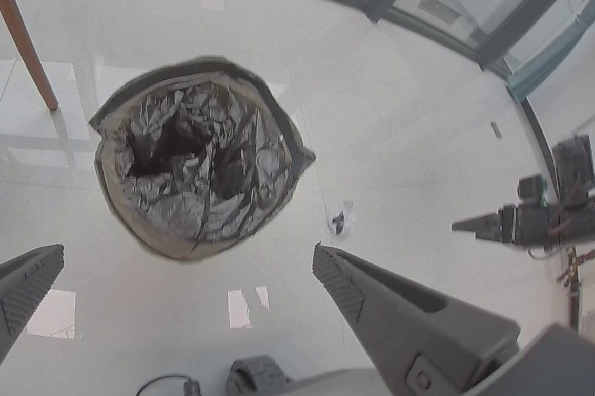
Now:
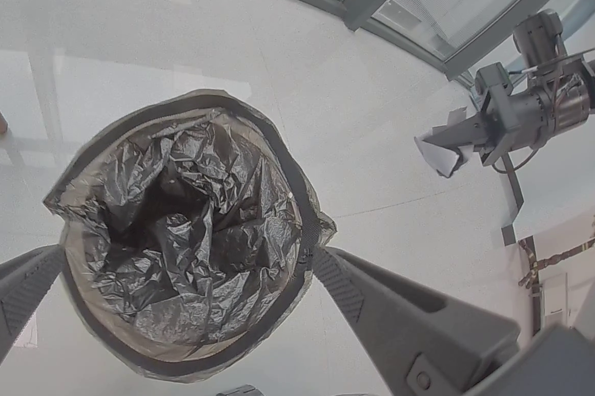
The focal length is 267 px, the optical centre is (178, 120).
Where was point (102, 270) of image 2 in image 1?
[127, 176]
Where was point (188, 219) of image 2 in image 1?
[197, 156]
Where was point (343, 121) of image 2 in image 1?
[363, 106]
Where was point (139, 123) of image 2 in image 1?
[158, 81]
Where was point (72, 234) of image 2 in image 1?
[107, 150]
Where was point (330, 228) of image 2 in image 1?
[311, 159]
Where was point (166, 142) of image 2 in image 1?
[178, 93]
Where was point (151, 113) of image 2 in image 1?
[167, 73]
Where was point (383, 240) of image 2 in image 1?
[404, 220]
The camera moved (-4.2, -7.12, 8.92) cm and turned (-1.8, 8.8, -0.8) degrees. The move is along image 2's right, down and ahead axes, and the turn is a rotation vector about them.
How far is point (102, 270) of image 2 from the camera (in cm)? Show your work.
Match in image 1: (127, 176)
Lens distortion: too large to triangulate
Depth ≈ 20.5 cm
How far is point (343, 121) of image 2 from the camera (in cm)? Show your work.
Match in image 1: (363, 106)
Lens distortion: too large to triangulate
Depth ≈ 78.6 cm
